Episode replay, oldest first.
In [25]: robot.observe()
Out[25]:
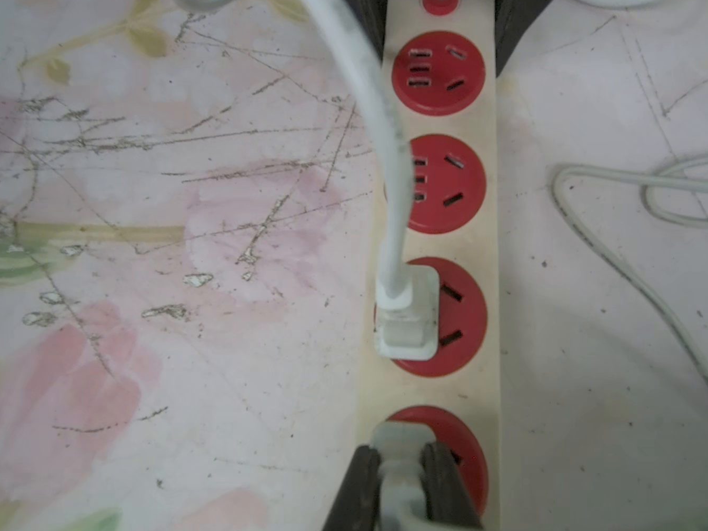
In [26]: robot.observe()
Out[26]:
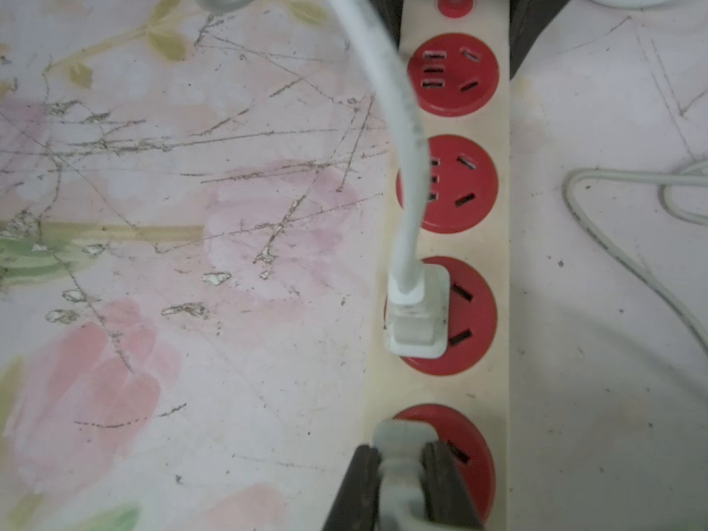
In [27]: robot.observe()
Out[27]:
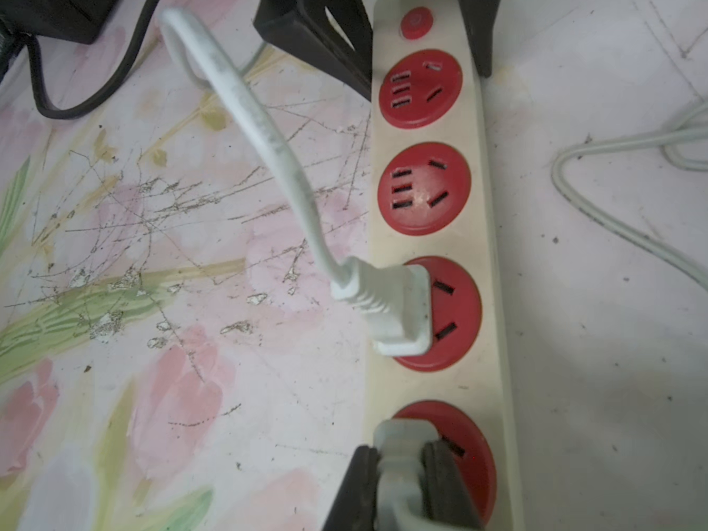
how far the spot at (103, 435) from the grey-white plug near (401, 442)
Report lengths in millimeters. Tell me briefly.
Close to 207 mm.

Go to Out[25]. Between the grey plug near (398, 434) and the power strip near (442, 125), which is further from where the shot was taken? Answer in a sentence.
The power strip is the farther one.

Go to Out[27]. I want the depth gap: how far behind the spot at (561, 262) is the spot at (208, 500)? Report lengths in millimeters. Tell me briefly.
Roughly 45 mm farther from the camera.

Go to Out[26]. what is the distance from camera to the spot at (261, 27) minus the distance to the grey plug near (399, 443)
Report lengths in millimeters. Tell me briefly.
By about 110 mm.

